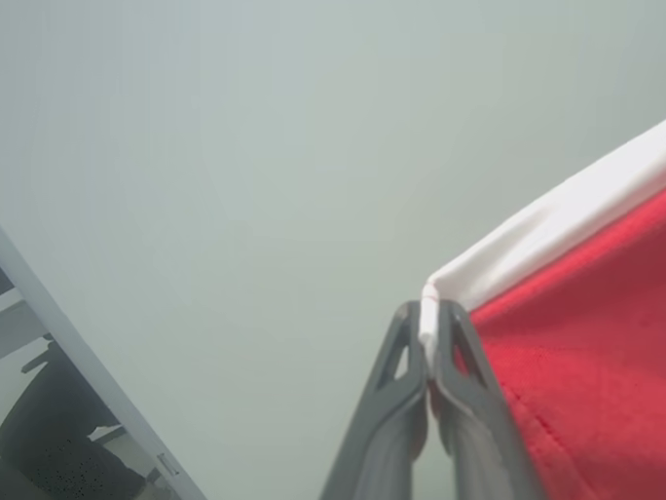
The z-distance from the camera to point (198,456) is 55.6 centimetres.
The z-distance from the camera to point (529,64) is 49.3 centimetres.
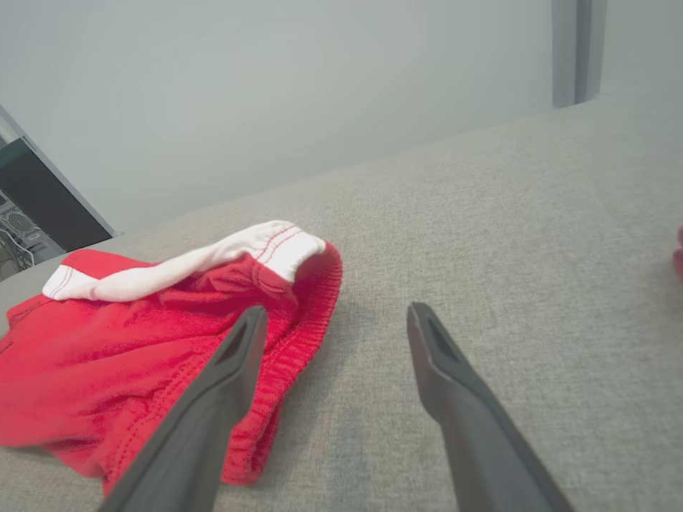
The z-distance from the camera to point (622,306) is 13.6 centimetres.
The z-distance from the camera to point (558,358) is 13.0 centimetres.
